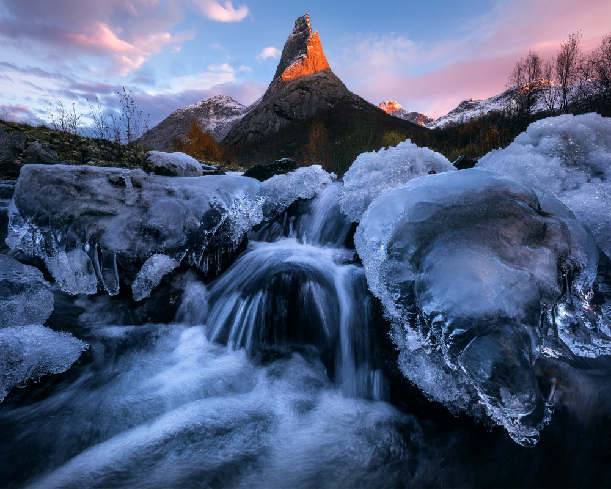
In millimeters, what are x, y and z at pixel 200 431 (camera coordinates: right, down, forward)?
(-797, 1416, 2045)

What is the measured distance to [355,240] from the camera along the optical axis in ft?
7.97

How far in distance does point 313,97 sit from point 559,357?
254 ft

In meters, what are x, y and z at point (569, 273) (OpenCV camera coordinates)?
(1.76, 0.19, 1.81)

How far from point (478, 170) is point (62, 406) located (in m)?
4.13

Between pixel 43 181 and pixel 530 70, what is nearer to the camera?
pixel 43 181

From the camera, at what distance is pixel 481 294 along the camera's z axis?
1503 mm

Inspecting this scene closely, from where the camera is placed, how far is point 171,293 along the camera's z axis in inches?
143

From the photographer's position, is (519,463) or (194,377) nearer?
(519,463)

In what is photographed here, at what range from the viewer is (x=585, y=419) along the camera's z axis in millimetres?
1819

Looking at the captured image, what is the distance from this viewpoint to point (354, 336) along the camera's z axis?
8.98 feet

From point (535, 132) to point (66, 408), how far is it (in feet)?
18.1

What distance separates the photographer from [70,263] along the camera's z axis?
11.3 feet

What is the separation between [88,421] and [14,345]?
1.02 meters

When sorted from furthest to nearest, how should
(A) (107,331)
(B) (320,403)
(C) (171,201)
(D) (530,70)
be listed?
(D) (530,70) > (C) (171,201) > (A) (107,331) > (B) (320,403)

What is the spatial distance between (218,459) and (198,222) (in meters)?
2.69

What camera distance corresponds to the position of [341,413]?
7.35 ft

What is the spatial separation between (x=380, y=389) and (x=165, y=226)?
3172 millimetres

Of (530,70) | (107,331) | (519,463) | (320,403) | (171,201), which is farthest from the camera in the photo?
(530,70)

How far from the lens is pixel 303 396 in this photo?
2.40m

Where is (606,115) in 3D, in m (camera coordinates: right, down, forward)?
(15.55, -6.68, 13.98)

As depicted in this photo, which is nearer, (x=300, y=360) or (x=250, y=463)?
(x=250, y=463)

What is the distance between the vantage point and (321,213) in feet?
16.8
